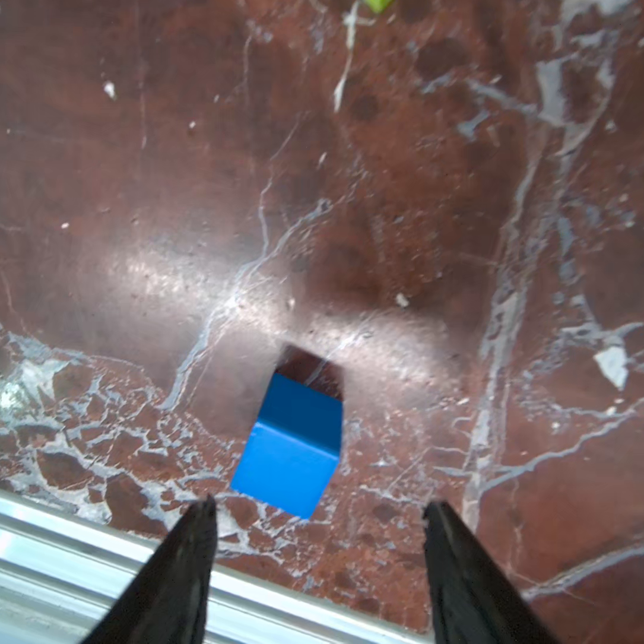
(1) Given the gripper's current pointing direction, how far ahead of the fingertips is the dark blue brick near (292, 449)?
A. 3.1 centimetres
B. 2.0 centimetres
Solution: A
